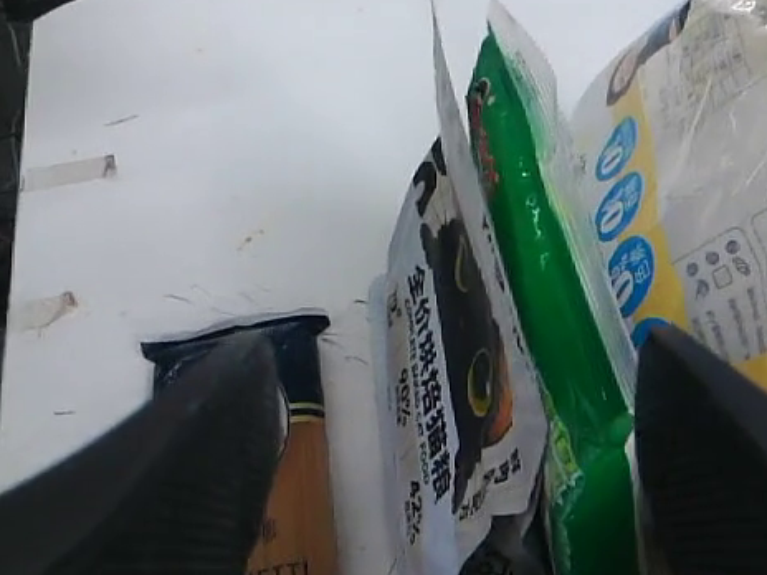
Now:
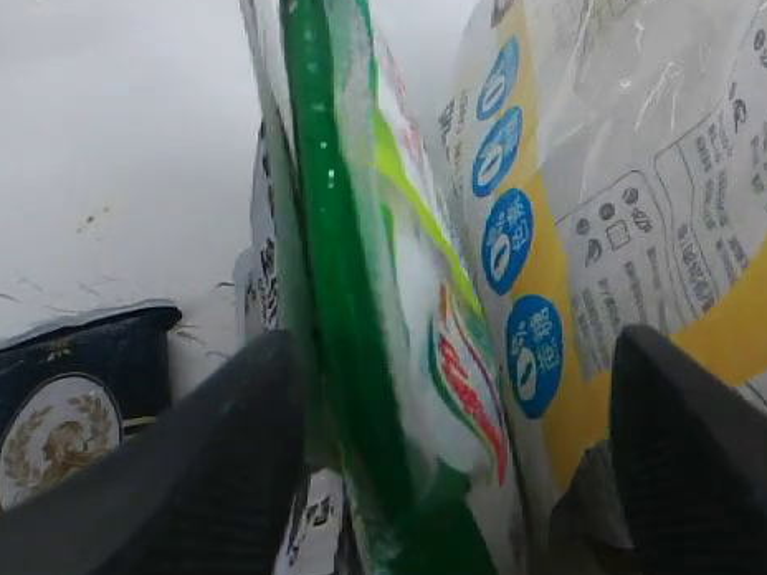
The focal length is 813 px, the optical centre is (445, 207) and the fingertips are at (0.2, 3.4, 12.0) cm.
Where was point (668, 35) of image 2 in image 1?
[763, 126]
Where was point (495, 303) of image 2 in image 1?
[622, 322]
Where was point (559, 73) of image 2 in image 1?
[674, 149]
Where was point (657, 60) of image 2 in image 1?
[754, 144]
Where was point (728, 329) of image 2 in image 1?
out of view
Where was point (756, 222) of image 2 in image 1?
out of view
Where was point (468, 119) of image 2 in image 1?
[588, 179]
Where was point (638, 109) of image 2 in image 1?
[740, 181]
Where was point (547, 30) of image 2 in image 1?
[662, 115]
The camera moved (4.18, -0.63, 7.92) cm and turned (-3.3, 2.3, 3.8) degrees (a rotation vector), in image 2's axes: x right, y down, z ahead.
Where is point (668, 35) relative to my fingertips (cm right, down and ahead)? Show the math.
Same point in image 1: (763, 126)
Lens distortion: small
With the camera's turn undone = (763, 126) rotated by (3.3, -2.3, -3.8) degrees = (721, 60)
Disparity in x = 721 - 668 = 53 px
Pixels from centre = 721 - 445 = 276 px
Depth = (focal length * move right - pixels from centre * move ahead) / disparity = (813 * 4.18 - 276 * 7.92) / 53 = (3398.34 - 2185.92) / 53 = 1212.42 / 53 = 22.9 cm
Right of the camera = (x - centre x) * depth / focal length = (668 - 445) * 22.9 / 813 = 6.3 cm
Down from the camera = (y - centre y) * depth / focal length = (35 - 207) * 22.9 / 813 = -4.8 cm
Offset = (right, down, depth) - fingertips = (6.3, -4.8, 22.9) - (0.2, 3.4, 12.0) = (6.1, -8.2, 10.9) cm
Would the fingertips close on that exact spot? no
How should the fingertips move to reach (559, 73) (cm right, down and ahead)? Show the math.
Same point in image 1: (674, 149)
Lens distortion: small
With the camera's turn undone = (674, 149) rotated by (3.3, -2.3, -3.8) degrees = (635, 89)
Disparity in x = 635 - 559 = 76 px
Pixels from centre = 635 - 445 = 190 px
Depth = (focal length * move right - pixels from centre * move ahead) / disparity = (813 * 4.18 - 190 * 7.92) / 76 = (3398.34 - 1504.8) / 76 = 1893.54 / 76 = 24.9 cm
Right of the camera = (x - centre x) * depth / focal length = (559 - 445) * 24.9 / 813 = 3.5 cm
Down from the camera = (y - centre y) * depth / focal length = (73 - 207) * 24.9 / 813 = -4.1 cm
Offset = (right, down, depth) - fingertips = (3.5, -4.1, 24.9) - (0.2, 3.4, 12.0) = (3.3, -7.5, 12.9) cm
Would the fingertips close on that exact spot? no
